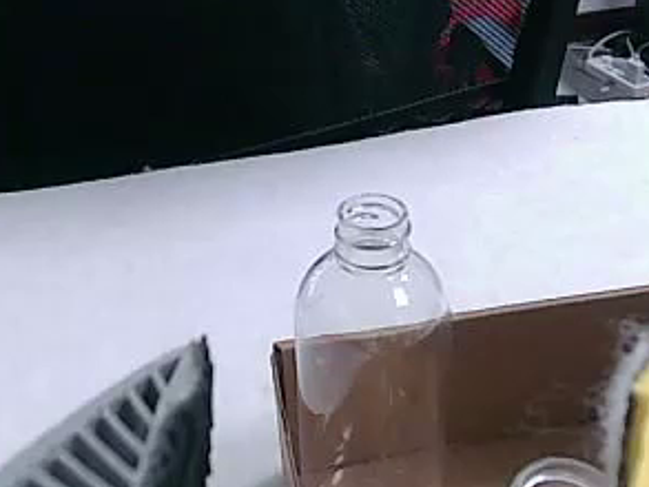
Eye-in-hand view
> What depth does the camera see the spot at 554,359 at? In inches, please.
Approximately 14.9 in.
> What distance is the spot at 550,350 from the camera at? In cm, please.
Looks like 37.4 cm.
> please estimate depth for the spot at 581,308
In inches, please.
I'd estimate 14.4 in.
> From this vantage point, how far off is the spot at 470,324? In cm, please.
Close to 36.0 cm.
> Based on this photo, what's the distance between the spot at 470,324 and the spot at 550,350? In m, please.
About 0.035 m, straight-line.
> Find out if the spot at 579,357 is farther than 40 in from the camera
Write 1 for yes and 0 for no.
0
